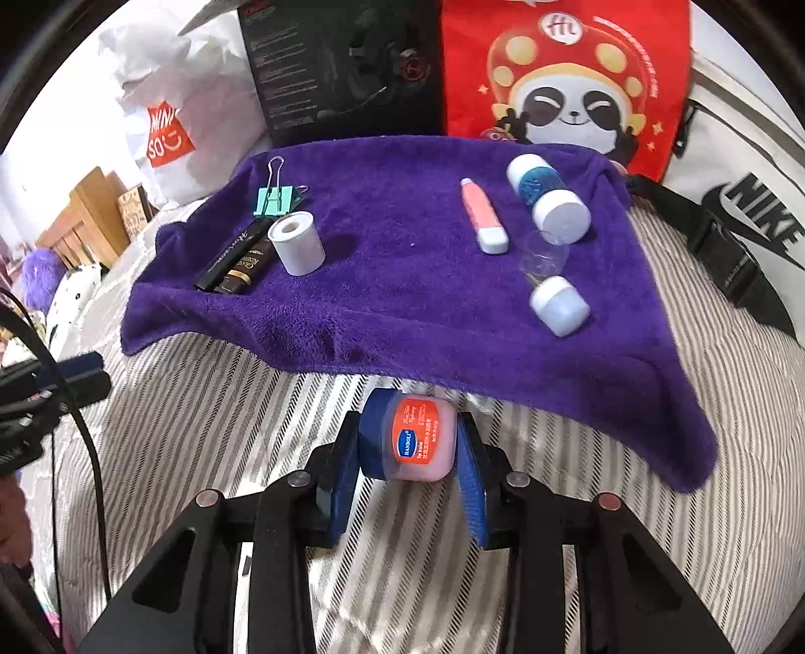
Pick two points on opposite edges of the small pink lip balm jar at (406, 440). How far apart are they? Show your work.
Physical span ~ 3.2 cm
Edges: (405, 480), (409, 394)
Apparent span = sqrt((409 - 405)**2 + (480 - 394)**2) = 86 px
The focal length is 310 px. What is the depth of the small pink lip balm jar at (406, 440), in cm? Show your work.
Depth = focal length * physical span / apparent span = 310 * 3.2 / 86 = 11.5 cm
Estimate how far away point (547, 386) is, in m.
0.109
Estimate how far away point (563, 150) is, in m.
0.200
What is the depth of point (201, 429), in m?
0.136
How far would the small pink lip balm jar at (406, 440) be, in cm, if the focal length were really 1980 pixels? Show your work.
Depth = focal length * physical span / apparent span = 1980 * 3.2 / 86 = 73.7 cm
